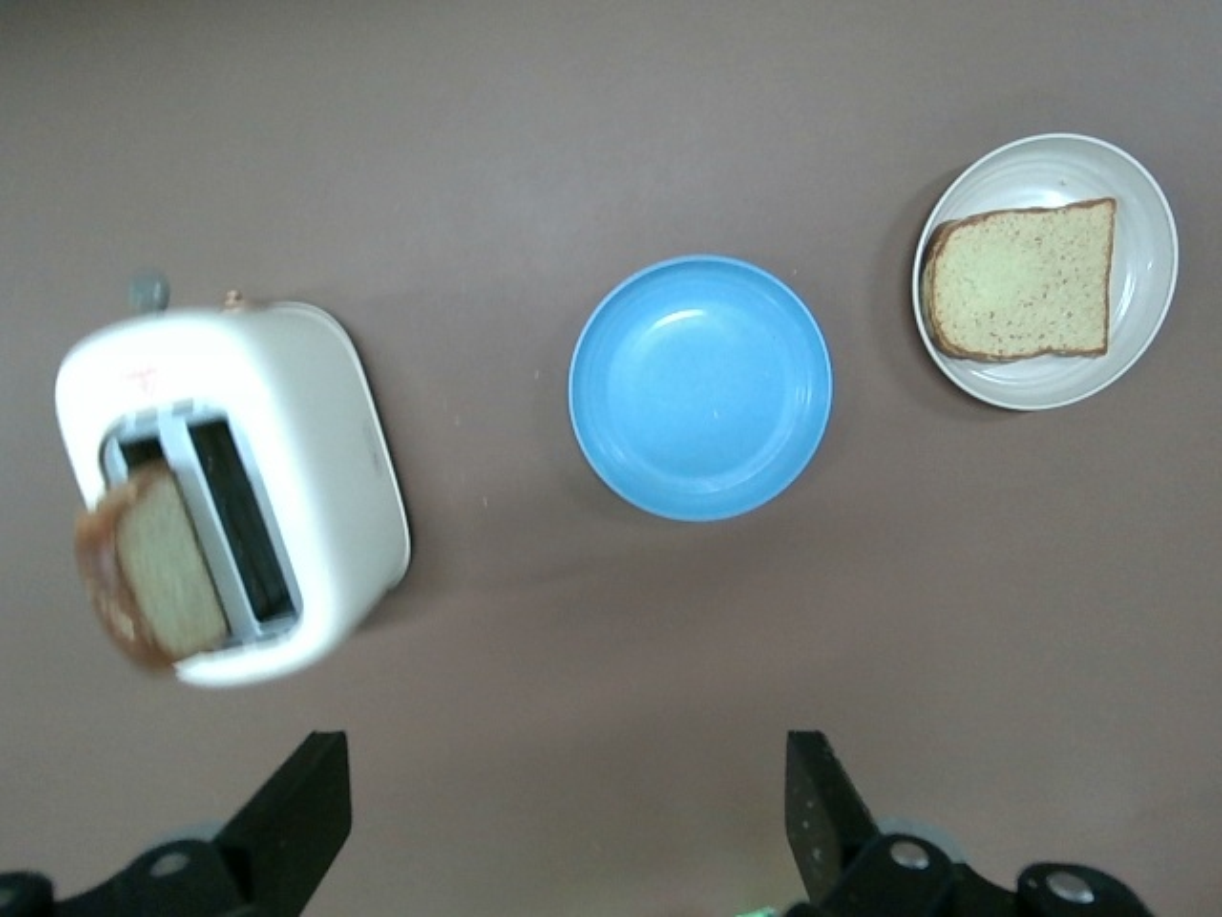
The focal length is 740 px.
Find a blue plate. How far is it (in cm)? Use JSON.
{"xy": [701, 367], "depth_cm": 57.1}
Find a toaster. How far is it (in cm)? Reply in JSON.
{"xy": [243, 396], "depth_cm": 41.8}
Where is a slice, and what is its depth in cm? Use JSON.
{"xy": [1016, 281], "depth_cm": 55.2}
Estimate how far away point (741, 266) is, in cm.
53.9
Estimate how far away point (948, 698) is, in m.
0.635
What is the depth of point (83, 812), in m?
0.646
